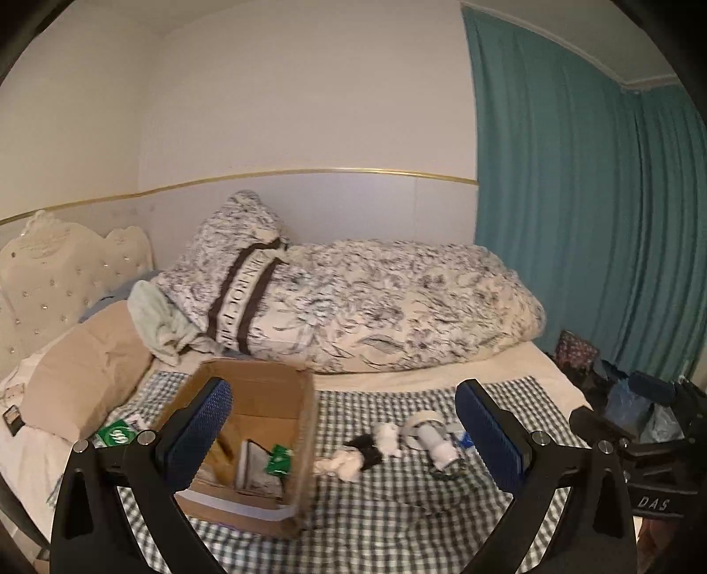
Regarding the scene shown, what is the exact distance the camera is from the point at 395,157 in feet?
3.94

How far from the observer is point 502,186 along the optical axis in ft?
3.97

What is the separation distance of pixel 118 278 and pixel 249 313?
1.16 metres

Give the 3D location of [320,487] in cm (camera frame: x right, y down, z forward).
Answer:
(-3.7, 30.6, 37.7)

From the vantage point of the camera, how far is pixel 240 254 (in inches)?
29.57

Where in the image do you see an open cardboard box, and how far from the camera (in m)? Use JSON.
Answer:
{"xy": [304, 424], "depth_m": 0.356}

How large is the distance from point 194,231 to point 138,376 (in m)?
1.08

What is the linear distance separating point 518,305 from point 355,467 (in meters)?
0.74

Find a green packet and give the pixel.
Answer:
(115, 434)

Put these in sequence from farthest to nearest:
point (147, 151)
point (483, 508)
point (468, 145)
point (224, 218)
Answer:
point (147, 151) > point (468, 145) > point (224, 218) > point (483, 508)

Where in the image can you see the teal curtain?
(574, 198)

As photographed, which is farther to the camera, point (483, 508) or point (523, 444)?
point (483, 508)

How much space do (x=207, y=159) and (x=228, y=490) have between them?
160.1 cm

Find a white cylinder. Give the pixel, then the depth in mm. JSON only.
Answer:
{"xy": [439, 448], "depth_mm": 417}

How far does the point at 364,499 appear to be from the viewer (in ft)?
1.17

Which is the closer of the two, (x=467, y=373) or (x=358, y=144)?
(x=467, y=373)

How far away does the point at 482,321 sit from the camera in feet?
2.42

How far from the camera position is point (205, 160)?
1.27m

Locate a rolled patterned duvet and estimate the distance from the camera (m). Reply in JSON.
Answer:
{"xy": [375, 304], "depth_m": 0.734}

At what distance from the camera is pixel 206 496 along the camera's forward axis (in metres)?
0.24

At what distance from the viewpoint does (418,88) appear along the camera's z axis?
1040 millimetres

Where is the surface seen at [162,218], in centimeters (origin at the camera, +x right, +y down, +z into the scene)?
(-113.9, -53.9, 139.6)

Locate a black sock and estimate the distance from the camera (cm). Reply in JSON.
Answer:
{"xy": [366, 446], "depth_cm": 44.4}
